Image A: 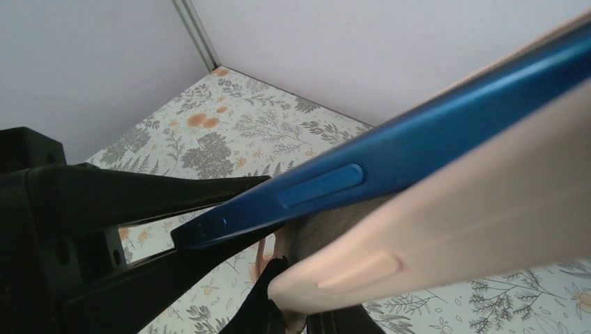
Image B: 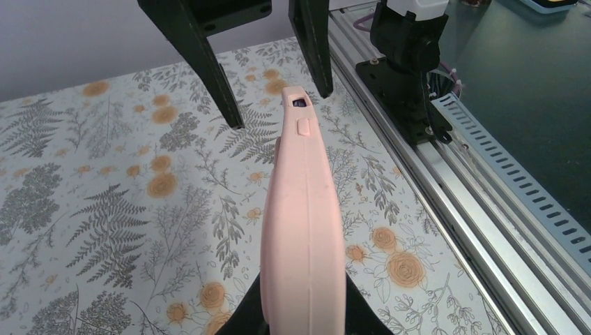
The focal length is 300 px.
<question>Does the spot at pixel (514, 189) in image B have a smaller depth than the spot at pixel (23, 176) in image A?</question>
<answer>nope</answer>
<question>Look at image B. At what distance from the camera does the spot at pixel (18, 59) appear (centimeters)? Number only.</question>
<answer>55</answer>
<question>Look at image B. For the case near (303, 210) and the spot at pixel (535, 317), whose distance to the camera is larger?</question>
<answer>spot at pixel (535, 317)</answer>
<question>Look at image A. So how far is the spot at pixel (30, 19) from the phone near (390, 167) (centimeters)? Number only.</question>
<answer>69</answer>
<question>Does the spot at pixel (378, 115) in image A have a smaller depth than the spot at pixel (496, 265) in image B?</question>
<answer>nope</answer>
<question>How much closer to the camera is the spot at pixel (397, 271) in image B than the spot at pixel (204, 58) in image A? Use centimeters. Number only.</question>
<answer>40</answer>
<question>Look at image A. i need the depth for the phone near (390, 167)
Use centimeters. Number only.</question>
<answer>5</answer>
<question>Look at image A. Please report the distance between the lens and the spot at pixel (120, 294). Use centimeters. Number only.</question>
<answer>8</answer>
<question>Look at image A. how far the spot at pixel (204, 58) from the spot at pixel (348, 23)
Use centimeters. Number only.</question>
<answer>47</answer>
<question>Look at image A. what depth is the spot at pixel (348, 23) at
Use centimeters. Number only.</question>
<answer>37</answer>
